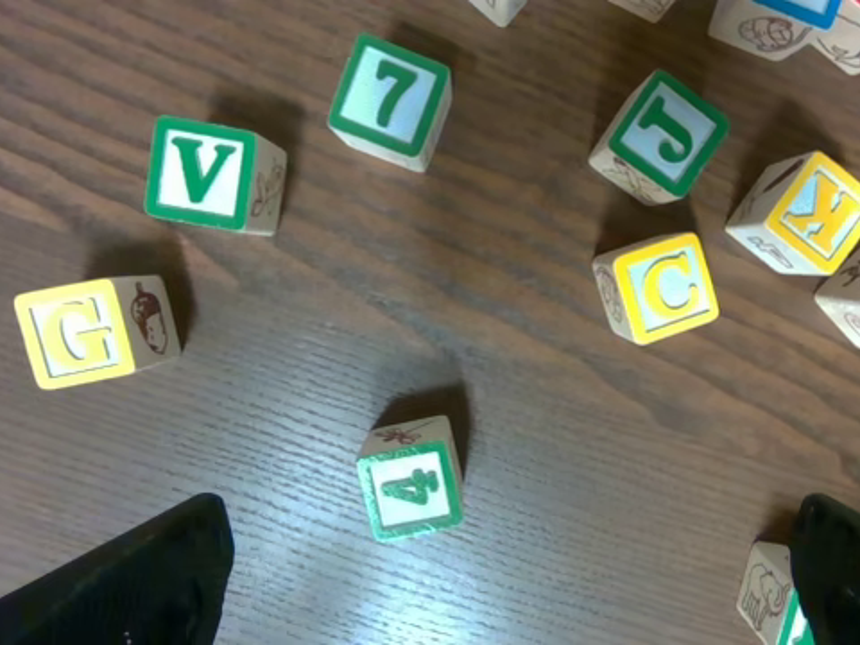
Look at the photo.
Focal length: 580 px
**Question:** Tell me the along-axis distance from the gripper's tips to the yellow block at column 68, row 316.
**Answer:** That'd be 8.8 cm.

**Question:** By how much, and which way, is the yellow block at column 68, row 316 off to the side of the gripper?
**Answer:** It's 13.3 cm left.

